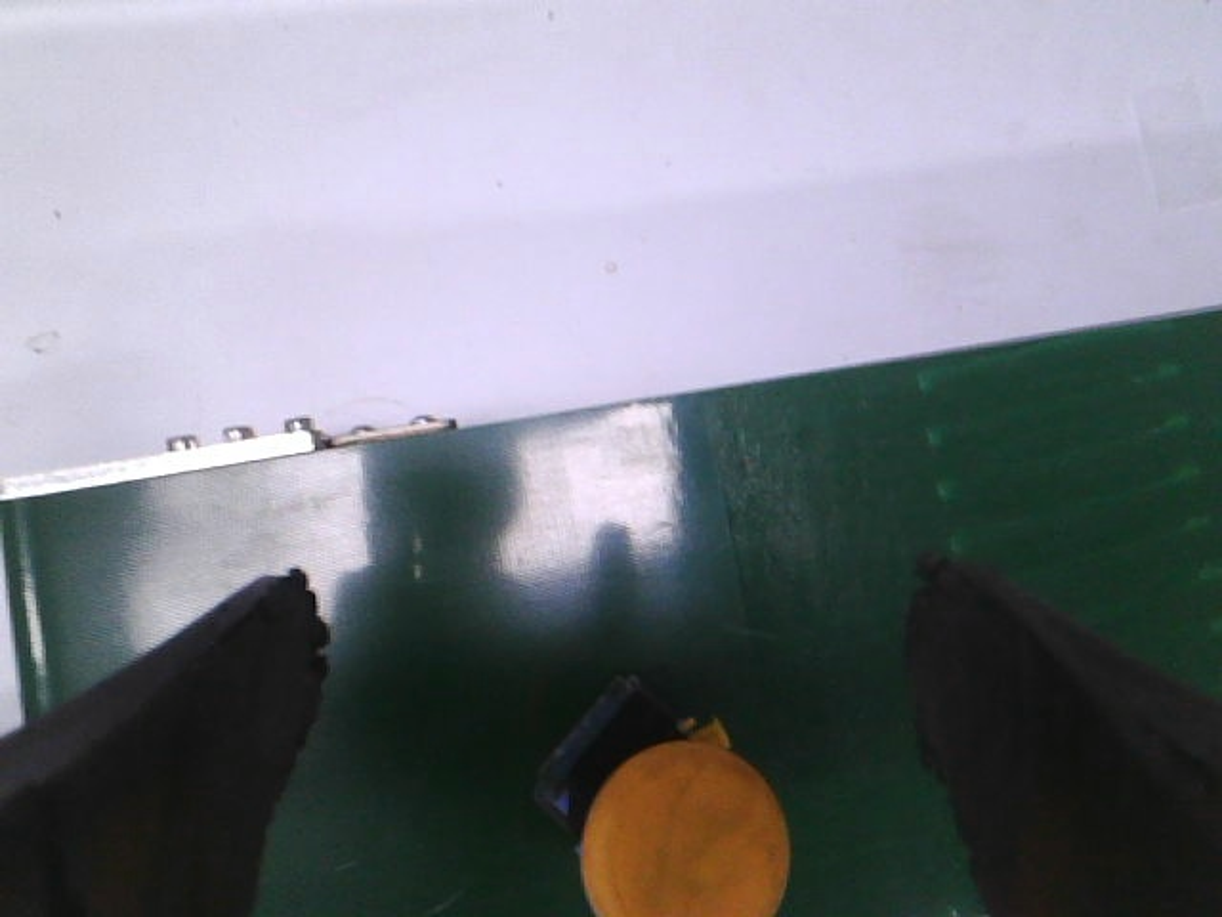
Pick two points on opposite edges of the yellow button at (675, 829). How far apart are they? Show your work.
Actual size: about 3.6 cm
Edges: (585, 829), (785, 829)
Size in pixels = 785 - 585 = 200 px
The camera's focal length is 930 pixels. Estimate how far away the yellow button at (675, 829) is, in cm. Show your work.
Depth = focal length * actual size / size in pixels = 930 * 3.6 / 200 = 16.7 cm
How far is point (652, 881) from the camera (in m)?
0.16
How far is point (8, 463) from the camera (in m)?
0.28
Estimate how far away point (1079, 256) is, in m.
0.35
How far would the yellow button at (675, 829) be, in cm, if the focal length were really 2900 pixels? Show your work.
Depth = focal length * actual size / size in pixels = 2900 * 3.6 / 200 = 52.2 cm
